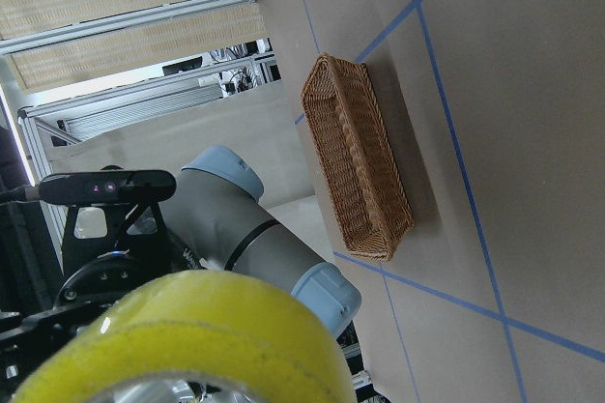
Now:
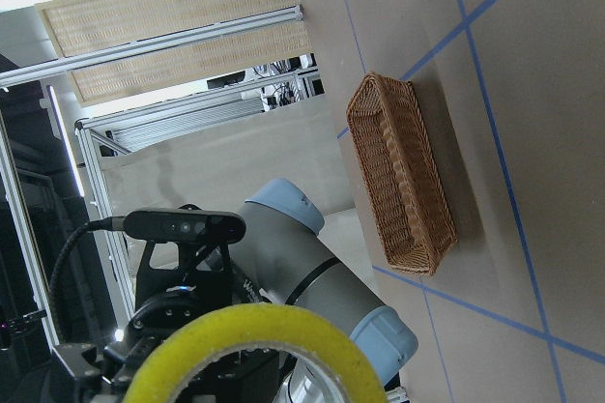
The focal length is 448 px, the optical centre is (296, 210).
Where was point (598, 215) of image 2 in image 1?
[549, 195]
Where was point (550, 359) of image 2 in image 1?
[505, 340]
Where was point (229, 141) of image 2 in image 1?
[185, 129]
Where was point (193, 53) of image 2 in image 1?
[144, 37]
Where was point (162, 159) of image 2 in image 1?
[114, 149]
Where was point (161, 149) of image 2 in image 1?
[113, 138]
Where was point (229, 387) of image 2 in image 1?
moved
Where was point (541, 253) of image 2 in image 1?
[495, 236]
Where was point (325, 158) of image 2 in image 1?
[284, 144]
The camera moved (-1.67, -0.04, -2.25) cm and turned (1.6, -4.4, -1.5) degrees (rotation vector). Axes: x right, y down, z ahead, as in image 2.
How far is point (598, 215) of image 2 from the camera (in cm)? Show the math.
Same point in image 1: (549, 195)
Lens distortion: small
Without the rotation = (549, 195) rotated by (-1.6, 4.4, 1.5) degrees = (597, 215)
Parallax in x = 597 - 598 = -1 px, too small to triangulate
Depth by eye: about 41.8 cm
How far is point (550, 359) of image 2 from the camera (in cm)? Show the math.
Same point in image 1: (505, 340)
Lens distortion: small
Without the rotation = (505, 340) rotated by (-1.6, 4.4, 1.5) degrees = (547, 365)
Parallax in y = 365 - 359 = 6 px, too small to triangulate
Depth by eye: about 55.6 cm
